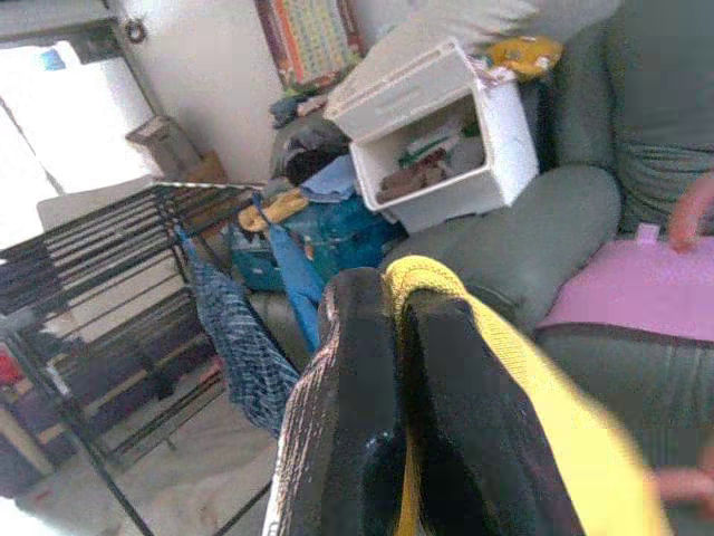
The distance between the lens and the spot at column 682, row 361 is 67.7 cm.
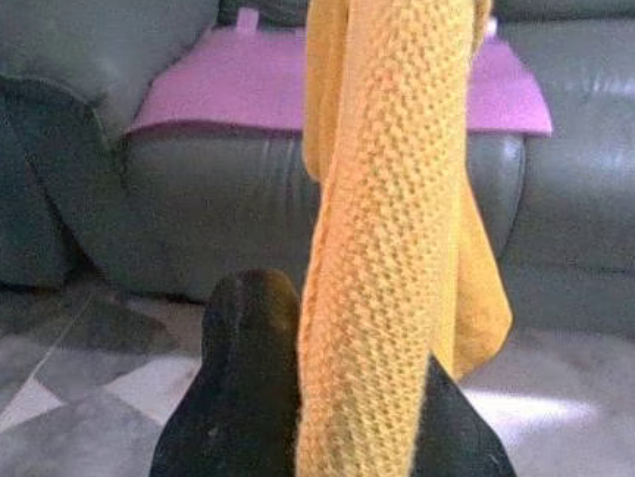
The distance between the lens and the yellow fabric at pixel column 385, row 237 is 5.8 cm.
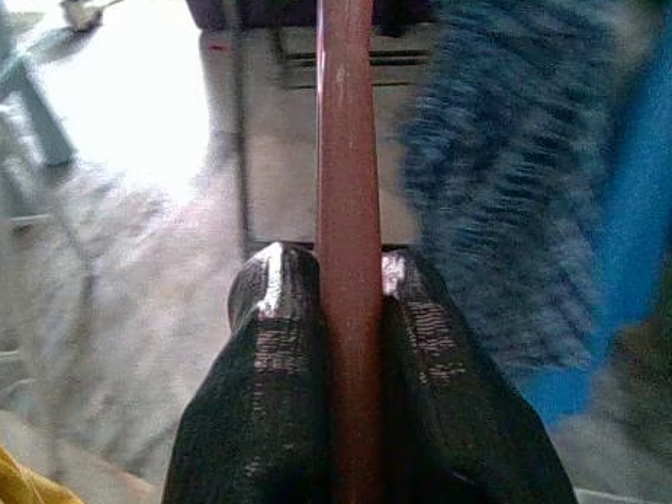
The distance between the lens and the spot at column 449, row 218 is 52.0 cm.
